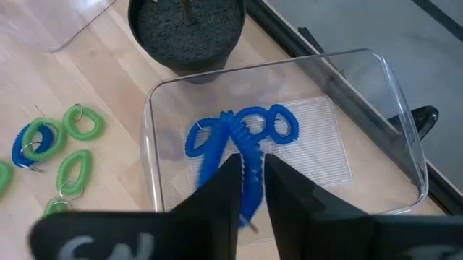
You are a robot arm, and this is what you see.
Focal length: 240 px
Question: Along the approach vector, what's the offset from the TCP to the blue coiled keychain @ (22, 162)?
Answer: About 17.3 centimetres along the axis.

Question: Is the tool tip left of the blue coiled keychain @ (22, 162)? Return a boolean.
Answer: false

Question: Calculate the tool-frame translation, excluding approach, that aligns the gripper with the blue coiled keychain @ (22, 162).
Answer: The gripper should go 28.4 centimetres left and 8.9 centimetres down.

